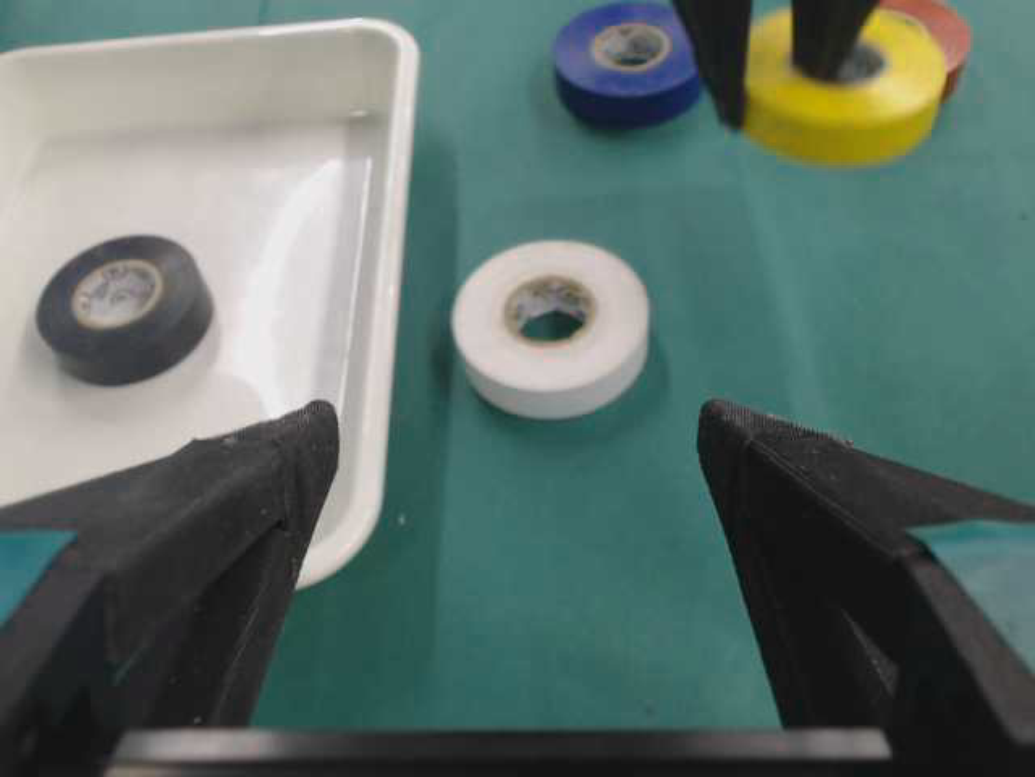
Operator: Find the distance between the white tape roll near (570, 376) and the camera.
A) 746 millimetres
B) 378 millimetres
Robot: B) 378 millimetres
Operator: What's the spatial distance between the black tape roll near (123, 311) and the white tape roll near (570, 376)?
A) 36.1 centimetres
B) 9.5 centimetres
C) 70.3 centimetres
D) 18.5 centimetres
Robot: D) 18.5 centimetres
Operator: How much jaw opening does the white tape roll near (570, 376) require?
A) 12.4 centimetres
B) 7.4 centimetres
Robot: B) 7.4 centimetres
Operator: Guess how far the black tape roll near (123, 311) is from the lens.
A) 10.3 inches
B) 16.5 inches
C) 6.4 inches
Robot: B) 16.5 inches
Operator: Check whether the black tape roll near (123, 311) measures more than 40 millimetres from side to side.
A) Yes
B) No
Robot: A) Yes
